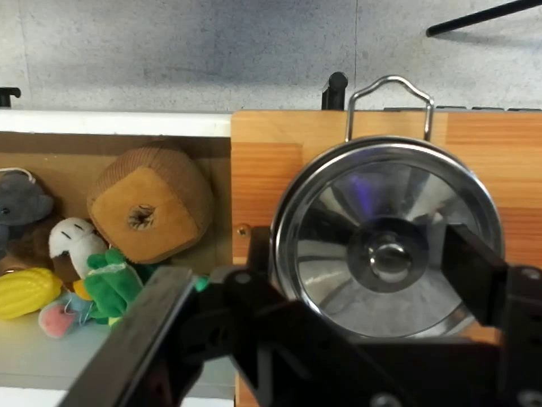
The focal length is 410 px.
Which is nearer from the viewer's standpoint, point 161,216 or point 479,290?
point 479,290

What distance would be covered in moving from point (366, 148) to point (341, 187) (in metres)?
0.021

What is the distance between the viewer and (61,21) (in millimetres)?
794

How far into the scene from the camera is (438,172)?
0.177 meters

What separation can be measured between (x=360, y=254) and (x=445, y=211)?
0.044m

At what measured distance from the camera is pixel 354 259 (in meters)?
0.197

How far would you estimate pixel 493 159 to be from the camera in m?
0.203

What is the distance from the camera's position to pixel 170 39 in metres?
0.783

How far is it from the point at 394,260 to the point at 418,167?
0.151 feet

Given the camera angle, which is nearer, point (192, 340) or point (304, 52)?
point (192, 340)

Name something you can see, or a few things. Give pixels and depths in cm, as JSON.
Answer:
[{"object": "knob", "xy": [390, 264], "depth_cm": 19.4}, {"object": "lid", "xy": [389, 239], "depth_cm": 19.2}]

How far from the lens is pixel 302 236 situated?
0.649 feet

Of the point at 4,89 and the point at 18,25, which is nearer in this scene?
the point at 4,89

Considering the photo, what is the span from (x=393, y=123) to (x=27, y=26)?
0.842m

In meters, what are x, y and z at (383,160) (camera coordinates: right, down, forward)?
(0.050, -0.019, 0.180)

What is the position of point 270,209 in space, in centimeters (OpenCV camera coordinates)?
(0.0, 0.3, 22.1)

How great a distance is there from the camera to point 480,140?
20.2 centimetres

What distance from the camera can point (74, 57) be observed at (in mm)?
807
